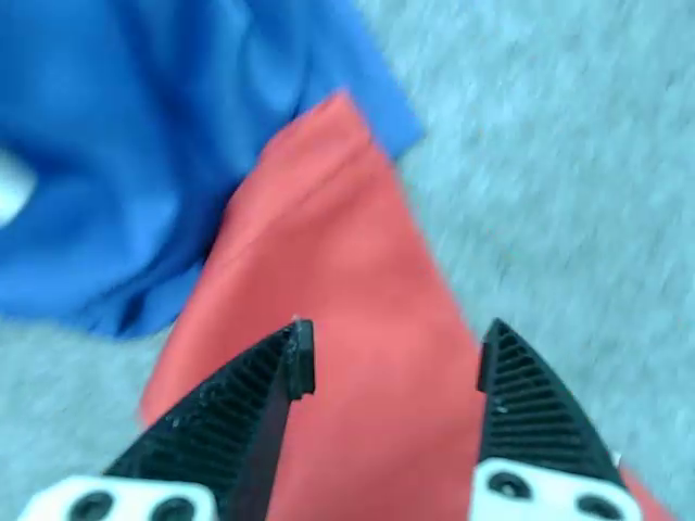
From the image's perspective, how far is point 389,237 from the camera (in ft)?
0.604

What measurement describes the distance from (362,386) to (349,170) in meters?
0.088

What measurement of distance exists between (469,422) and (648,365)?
0.267 ft

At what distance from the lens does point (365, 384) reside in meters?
0.201

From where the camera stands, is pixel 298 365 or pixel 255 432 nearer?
pixel 255 432

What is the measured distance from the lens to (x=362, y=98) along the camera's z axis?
0.550 ft

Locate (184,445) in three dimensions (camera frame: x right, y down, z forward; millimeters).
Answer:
(-27, 33, 87)

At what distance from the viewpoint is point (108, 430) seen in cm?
19.9

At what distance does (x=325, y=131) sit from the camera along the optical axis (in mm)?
169

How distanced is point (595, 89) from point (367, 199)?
0.088 m

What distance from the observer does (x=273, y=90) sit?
0.538 feet

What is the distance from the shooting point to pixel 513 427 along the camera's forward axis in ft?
0.293

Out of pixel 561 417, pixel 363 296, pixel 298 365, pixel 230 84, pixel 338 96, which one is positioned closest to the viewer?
pixel 561 417

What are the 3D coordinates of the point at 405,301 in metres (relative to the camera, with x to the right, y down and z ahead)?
(0.027, 0.018, 0.193)

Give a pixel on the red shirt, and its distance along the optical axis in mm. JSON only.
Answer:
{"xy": [326, 315], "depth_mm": 191}

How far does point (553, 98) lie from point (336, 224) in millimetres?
88

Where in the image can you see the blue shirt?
[130, 141]

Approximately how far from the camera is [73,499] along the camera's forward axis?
0.233ft

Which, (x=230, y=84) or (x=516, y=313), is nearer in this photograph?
(x=230, y=84)
